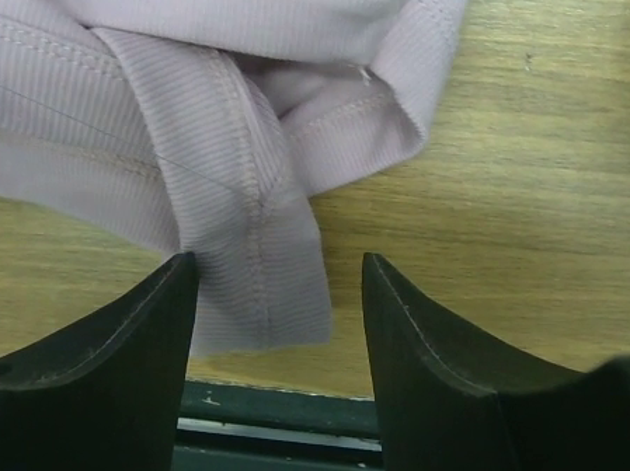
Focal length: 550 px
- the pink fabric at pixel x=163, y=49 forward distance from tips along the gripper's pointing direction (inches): 1.3
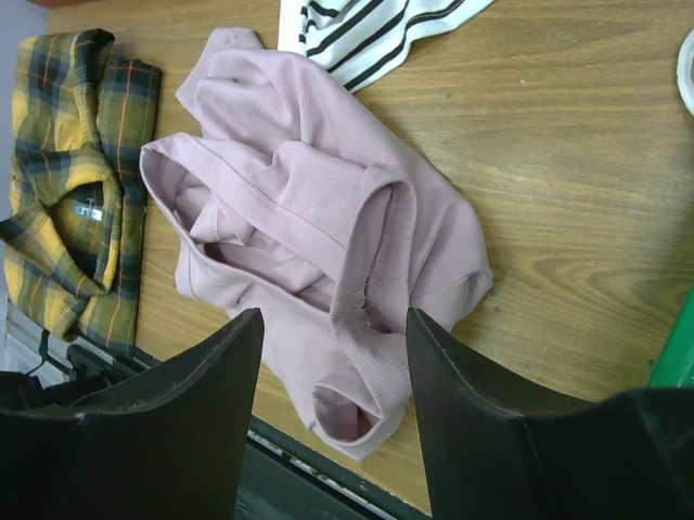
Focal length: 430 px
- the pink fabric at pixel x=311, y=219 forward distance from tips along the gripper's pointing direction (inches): 5.2
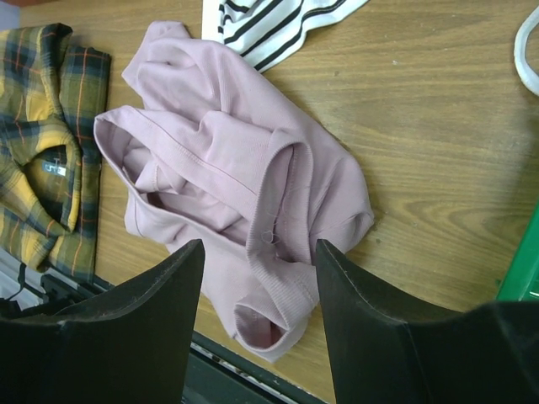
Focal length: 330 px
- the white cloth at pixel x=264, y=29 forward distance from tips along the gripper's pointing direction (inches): 8.5
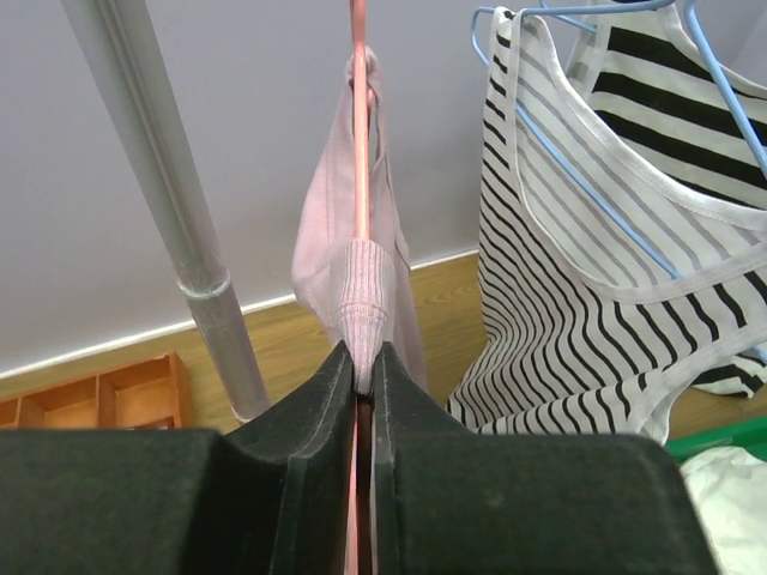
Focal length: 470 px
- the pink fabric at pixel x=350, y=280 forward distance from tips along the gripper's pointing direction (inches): 0.4
